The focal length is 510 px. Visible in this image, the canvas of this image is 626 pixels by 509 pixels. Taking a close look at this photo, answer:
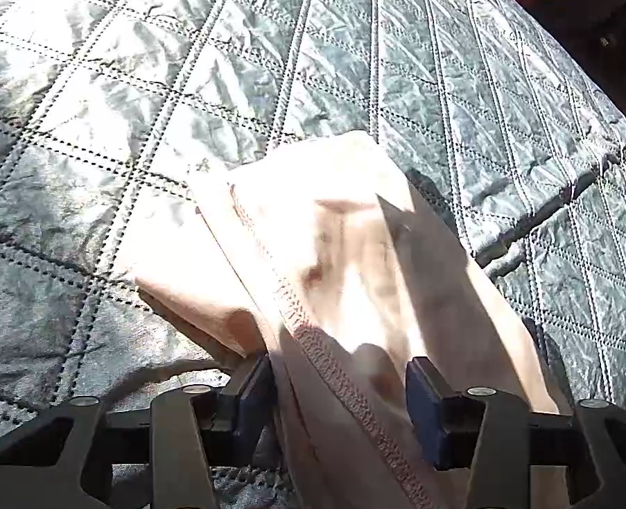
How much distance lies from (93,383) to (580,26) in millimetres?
1202

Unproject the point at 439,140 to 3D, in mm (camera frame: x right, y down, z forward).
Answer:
(73, -66, 290)

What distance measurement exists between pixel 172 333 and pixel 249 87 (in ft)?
0.44

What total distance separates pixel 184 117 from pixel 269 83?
0.181 feet

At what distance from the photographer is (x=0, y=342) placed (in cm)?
13.9

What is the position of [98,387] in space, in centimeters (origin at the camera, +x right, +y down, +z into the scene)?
(-6.6, 4.1, 14.7)

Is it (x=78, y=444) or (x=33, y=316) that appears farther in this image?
(x=33, y=316)

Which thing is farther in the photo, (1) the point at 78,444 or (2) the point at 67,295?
(2) the point at 67,295

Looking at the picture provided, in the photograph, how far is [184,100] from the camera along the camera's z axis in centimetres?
22.4

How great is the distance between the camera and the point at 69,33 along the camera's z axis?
216mm

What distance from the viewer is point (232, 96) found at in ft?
0.78

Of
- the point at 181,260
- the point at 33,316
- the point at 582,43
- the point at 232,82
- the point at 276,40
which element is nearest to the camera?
the point at 33,316

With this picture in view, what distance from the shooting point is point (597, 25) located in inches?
37.50

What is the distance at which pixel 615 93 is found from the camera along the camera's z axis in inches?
35.38

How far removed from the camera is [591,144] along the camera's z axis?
388 mm

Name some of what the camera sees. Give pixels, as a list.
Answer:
- pale pink garment (345, 263)

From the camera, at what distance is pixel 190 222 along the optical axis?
188 millimetres

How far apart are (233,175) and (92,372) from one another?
0.09 m
